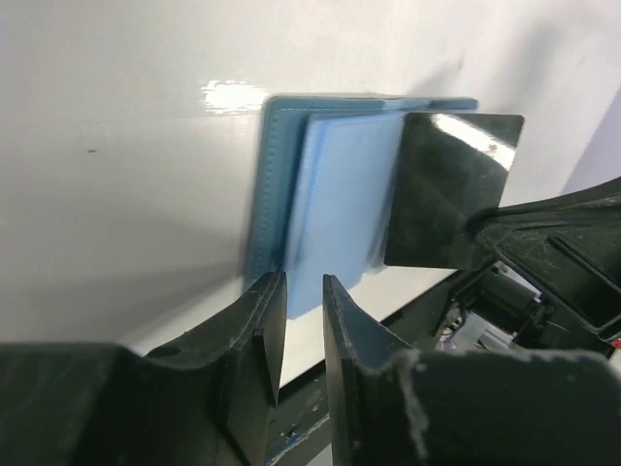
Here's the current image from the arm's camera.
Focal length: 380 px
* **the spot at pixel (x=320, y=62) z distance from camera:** 12.8 cm.
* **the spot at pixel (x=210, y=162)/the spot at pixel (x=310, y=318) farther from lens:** The spot at pixel (x=310, y=318).
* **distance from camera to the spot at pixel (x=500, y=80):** 23.4 cm.
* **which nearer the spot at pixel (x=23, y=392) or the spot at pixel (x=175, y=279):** The spot at pixel (x=23, y=392).
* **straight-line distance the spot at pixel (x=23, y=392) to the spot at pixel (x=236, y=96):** 9.6 cm.
